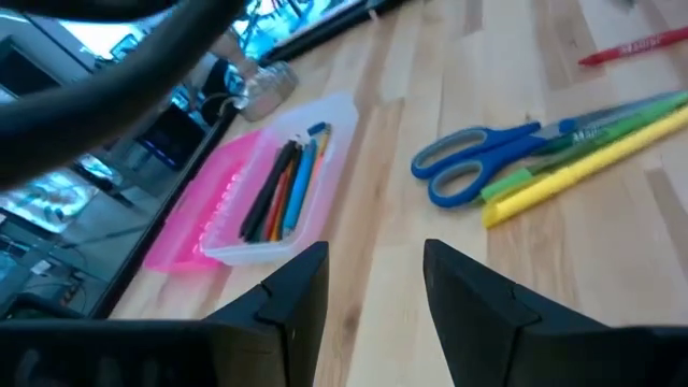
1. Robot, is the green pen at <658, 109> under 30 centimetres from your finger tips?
Yes
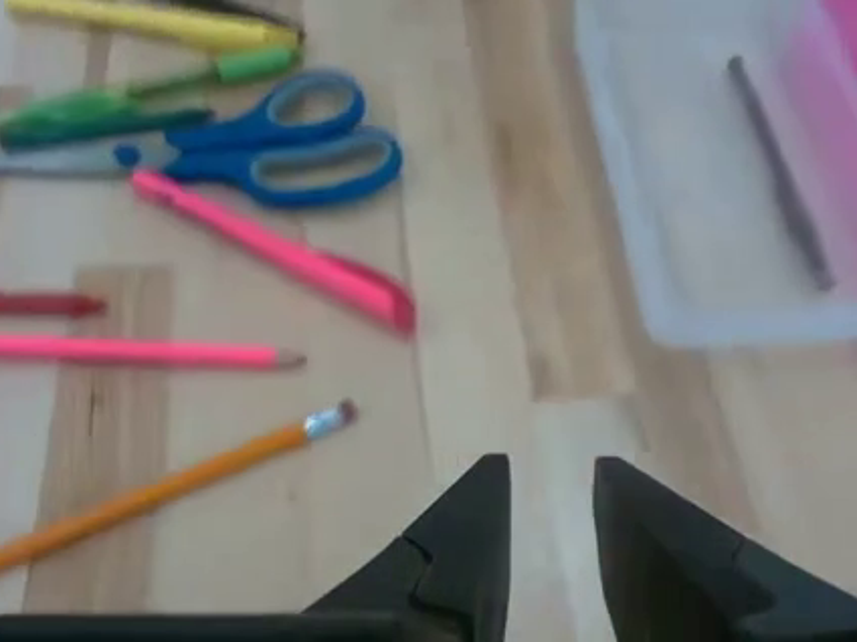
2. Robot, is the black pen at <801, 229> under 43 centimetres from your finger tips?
Yes
